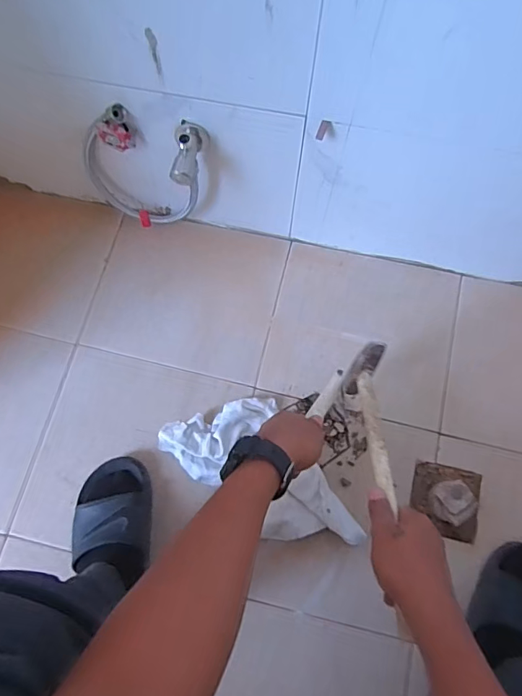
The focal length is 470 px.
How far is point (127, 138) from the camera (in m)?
0.657
